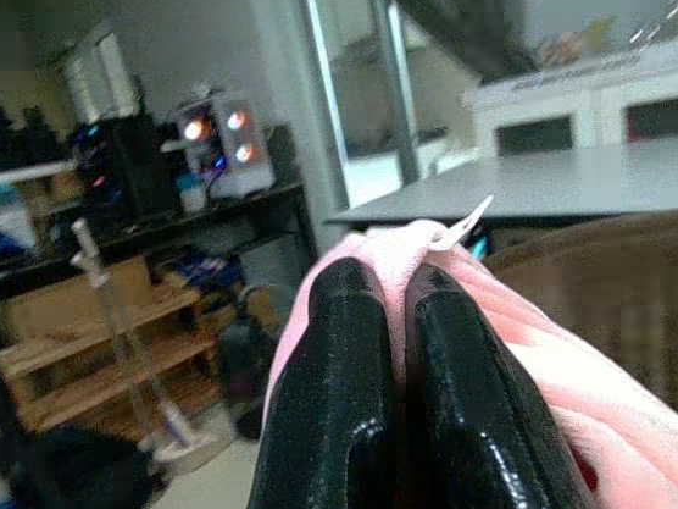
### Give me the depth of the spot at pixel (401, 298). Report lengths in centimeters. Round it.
~9 centimeters.

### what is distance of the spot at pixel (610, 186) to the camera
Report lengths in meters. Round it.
~0.88 meters.

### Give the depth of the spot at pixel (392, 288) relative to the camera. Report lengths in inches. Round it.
~3 inches.

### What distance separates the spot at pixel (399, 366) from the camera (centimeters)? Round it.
~8 centimeters.

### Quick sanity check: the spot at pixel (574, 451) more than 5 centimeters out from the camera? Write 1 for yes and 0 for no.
1

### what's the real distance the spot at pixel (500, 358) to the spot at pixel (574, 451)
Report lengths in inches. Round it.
~1 inch.

